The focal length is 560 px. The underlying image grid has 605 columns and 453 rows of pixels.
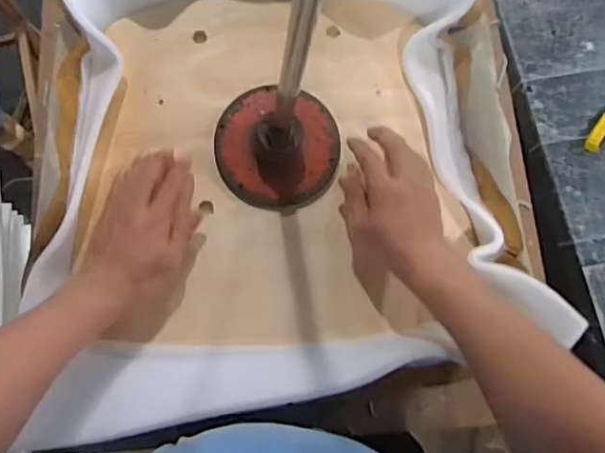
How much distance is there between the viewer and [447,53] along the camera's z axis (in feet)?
2.256

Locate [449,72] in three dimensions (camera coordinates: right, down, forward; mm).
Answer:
(181, -195, 687)

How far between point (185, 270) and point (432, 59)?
1.305ft

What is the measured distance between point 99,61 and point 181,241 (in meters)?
0.251

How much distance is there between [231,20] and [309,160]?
21.1cm

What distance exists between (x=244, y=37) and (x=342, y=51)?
0.413 ft

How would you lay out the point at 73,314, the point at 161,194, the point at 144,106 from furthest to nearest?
1. the point at 144,106
2. the point at 161,194
3. the point at 73,314

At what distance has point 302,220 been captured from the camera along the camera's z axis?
642 millimetres

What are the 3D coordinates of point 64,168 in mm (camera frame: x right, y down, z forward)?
(-275, -68, 618)

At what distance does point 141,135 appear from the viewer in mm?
650

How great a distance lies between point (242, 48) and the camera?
0.677 m

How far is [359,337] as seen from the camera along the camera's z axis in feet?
1.992

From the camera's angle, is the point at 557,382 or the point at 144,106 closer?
the point at 557,382

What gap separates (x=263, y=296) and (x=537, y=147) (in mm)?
711

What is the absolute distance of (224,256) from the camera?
2.056 ft

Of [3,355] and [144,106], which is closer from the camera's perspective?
[3,355]

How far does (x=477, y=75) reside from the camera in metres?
0.684

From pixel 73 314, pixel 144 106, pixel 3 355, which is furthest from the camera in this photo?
pixel 144 106

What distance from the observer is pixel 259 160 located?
0.637 m

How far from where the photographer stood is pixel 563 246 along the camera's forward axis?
3.557 feet

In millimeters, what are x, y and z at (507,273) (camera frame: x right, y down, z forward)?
(211, 44, 606)

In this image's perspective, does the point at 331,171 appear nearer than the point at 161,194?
No

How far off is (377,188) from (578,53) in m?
0.765
